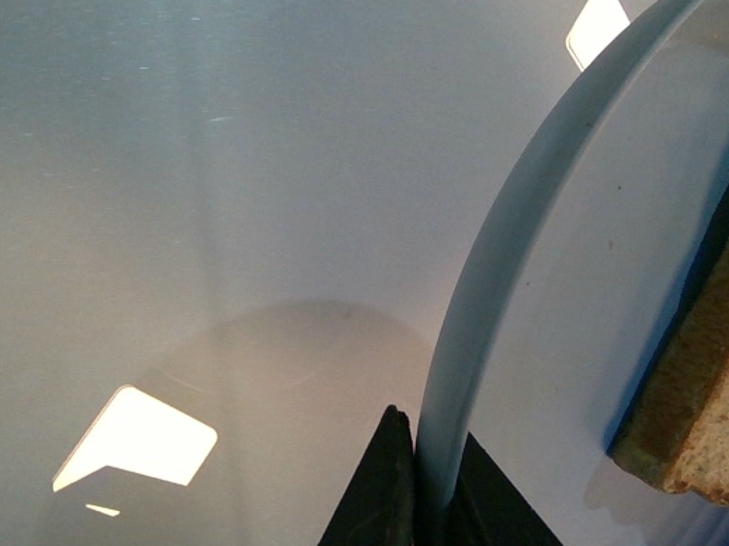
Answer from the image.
### How far away does the spot at 263,360 sit from the point where this was shot, in cm?
approx. 24.0 cm

### I'd like the distance from the camera to the spot at 374,18. In cm, please.
approx. 26.8 cm

### How much distance separates the camera from the spot at 48,465, in cm?
approx. 19.7 cm

### Seen from the camera, which is farther off, the spot at 239,337 or the spot at 587,369?
the spot at 239,337

### For this image, determine the depth of the spot at 332,58. In cm, please.
approx. 25.6 cm

### I'd like the distance from the camera to the spot at 401,338. In cm, please.
approx. 27.7 cm

### Based on this photo, what's the distance between the spot at 332,58 and the spot at 239,337, in cm?
approx. 13.1 cm

